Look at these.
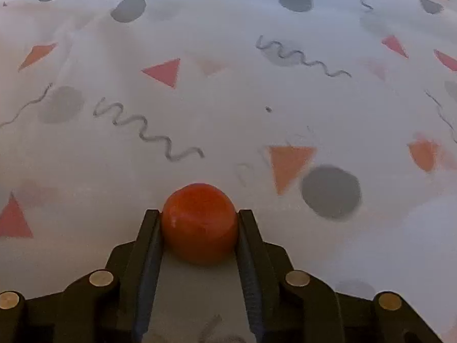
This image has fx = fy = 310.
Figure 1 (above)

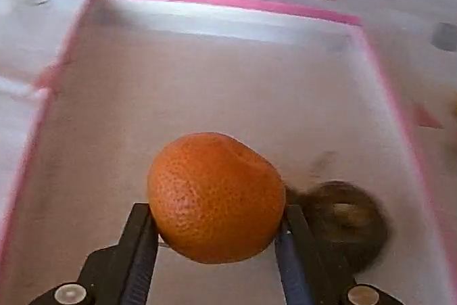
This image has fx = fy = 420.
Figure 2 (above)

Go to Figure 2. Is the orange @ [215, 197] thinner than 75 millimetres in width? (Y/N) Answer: Y
